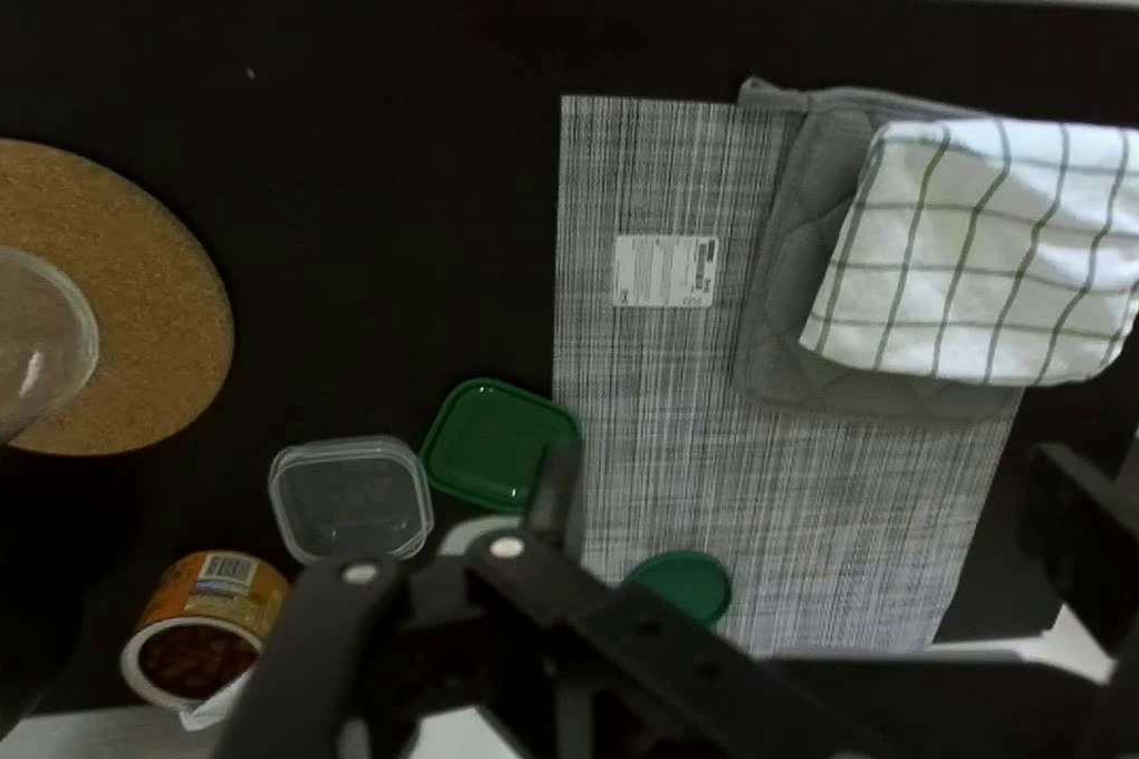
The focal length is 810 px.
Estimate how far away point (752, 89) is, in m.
0.432
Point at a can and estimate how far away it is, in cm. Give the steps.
Pixel: (204, 625)
Endpoints: (163, 706), (242, 553)
Size in the image = √((242 - 163)² + (706 - 553)²) = 172 px
Real size ≈ 10.5 cm
Depth = focal length × real size / size in the image = 810 × 10.5 / 172 = 49.4 cm
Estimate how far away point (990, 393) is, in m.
0.554
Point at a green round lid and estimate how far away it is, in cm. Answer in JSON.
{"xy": [686, 575], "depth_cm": 60.8}
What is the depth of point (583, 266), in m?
0.472
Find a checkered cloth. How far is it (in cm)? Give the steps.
Pixel: (1021, 225)
Endpoints: (996, 384), (1029, 122)
Size in the image = √((1029 - 996)² + (384 - 122)²) = 264 px
Real size ≈ 16.1 cm
Depth = focal length × real size / size in the image = 810 × 16.1 / 264 = 49.4 cm
